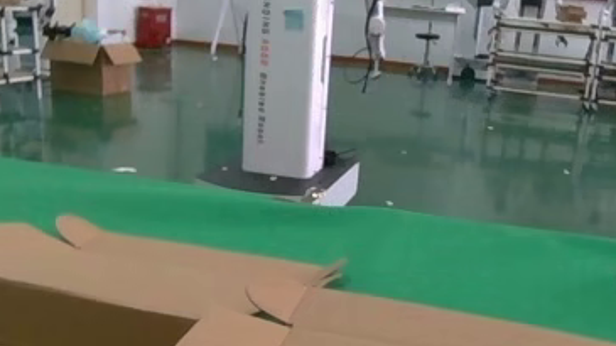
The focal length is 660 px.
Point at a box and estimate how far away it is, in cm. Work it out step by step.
Location: (91, 70)
Edges: (52, 67), (133, 70)
Size in pixels = sqrt((133 - 52)^2 + (70 - 67)^2) = 81 px
Actual size: about 60.6 cm
Distance from the camera = focal length * actual size / size in pixels = 660 * 60.6 / 81 = 493.8 cm
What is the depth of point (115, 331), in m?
0.47
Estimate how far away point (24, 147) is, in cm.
373.2
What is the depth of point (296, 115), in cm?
250.3
